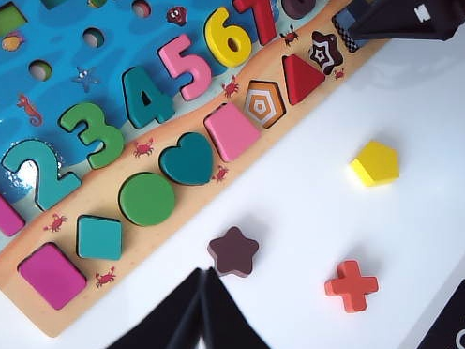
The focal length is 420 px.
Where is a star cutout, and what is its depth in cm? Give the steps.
Pixel: (232, 250)
Endpoints: (223, 236), (248, 274)
Apparent size = √((248 - 223)² + (274 - 236)²) = 45 px
Physical size ≈ 3.0 cm
Depth = focal length · physical size / apparent size = 420 · 3.0 / 45 = 28.0 cm
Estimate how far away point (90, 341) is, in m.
0.248
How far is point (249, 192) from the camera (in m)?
0.301
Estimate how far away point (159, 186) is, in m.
0.267
